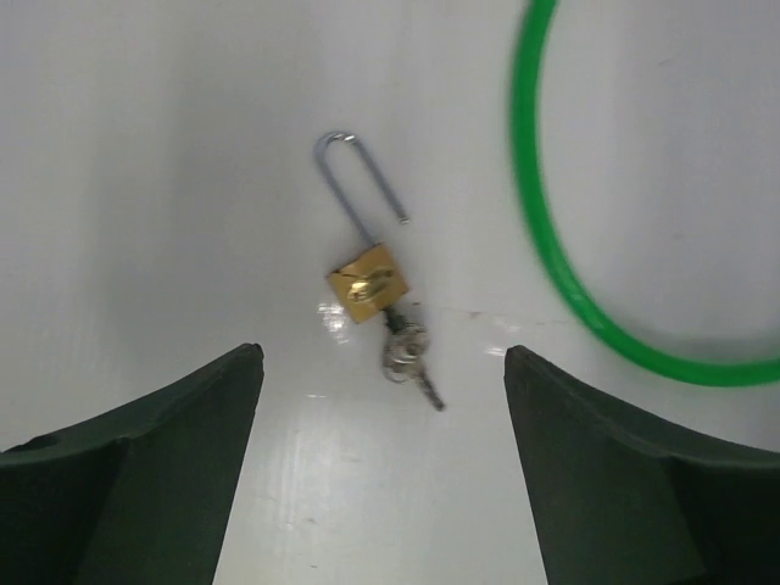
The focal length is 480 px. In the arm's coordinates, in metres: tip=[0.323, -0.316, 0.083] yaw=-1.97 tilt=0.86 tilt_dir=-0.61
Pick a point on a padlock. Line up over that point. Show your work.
Padlock: pixel (369, 285)
Spot straight below the gripper: (345, 333)
Offset right in the picture ≈ 0.008 m
Offset up in the picture ≈ 0.022 m
Picture right, in the arm's axes = (cos(yaw), sin(yaw)) = (cos(-1.97), sin(-1.97)) = (-0.389, -0.921)
Picture up, in the arm's axes = (-sin(yaw), cos(yaw)) = (0.921, -0.389)
Move = offset right × picture right + offset up × picture up = 0.008 × (-0.389, -0.921) + 0.022 × (0.921, -0.389) = (0.017, -0.016) m
New position = tip + move = (0.323, -0.316) + (0.017, -0.016) = (0.340, -0.332) m
Length of the move = √(0.017² + (-0.016)²) = 0.023 m
Already lined up (within 0.02 m)? 0.023 ≥ 0.02, so no
